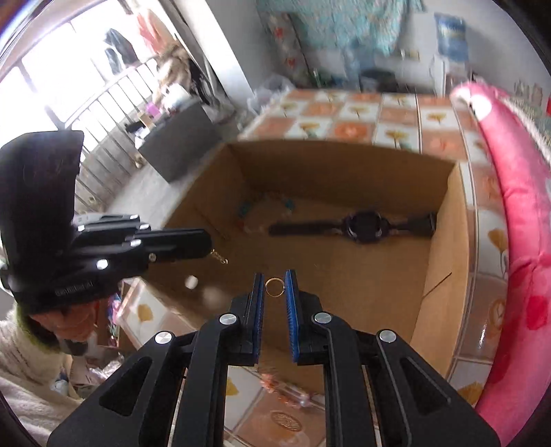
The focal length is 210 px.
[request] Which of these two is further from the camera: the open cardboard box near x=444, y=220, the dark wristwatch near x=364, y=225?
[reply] the dark wristwatch
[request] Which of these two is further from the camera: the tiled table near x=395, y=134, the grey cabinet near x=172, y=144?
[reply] the grey cabinet
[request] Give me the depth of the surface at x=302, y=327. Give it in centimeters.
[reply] about 7.6 centimeters
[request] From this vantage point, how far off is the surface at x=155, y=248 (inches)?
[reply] about 4.3 inches
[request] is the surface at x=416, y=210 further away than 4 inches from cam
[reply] yes
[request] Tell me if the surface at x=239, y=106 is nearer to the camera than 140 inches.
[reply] yes
